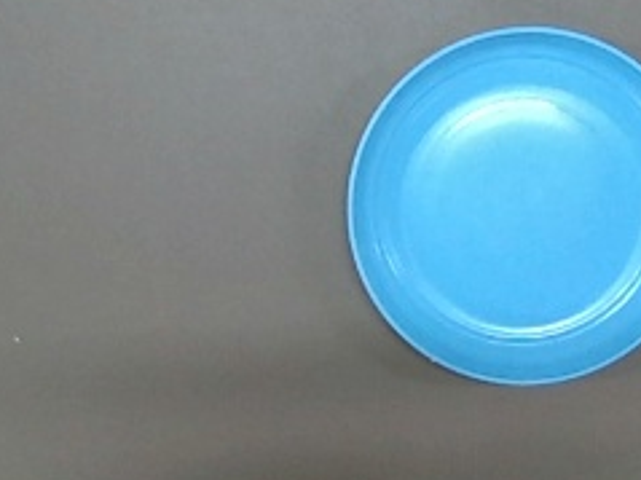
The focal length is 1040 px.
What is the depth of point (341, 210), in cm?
59.5
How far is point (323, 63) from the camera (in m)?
0.586
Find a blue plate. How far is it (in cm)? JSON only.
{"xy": [527, 205], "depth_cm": 58.6}
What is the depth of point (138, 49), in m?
0.586
